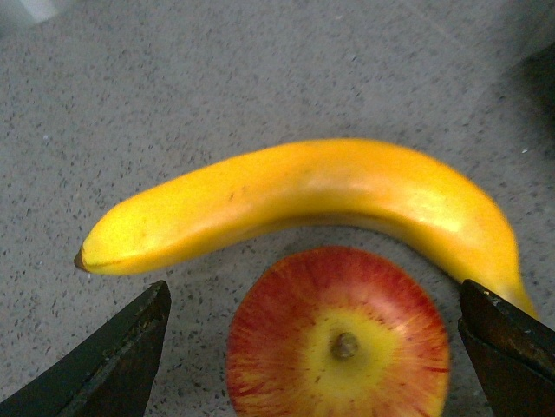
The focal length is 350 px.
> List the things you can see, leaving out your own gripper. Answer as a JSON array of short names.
["banana", "apple", "speckled grey surface"]
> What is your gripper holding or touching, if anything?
Nothing that I can see.
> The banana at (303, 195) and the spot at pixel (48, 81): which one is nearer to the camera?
The banana at (303, 195)
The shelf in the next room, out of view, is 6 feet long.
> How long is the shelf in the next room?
The shelf in the next room is 6 feet long.
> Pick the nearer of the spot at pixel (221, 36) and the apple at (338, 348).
The apple at (338, 348)
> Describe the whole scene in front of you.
A curved yellow banana and a red and yellow apple rest on a speckled grey surface. The dark fingers of my gripper reach in from the lower left and lower right, with the apple lying between them. There are also a pale object cut off at the top left corner and a dark area at the right edge.
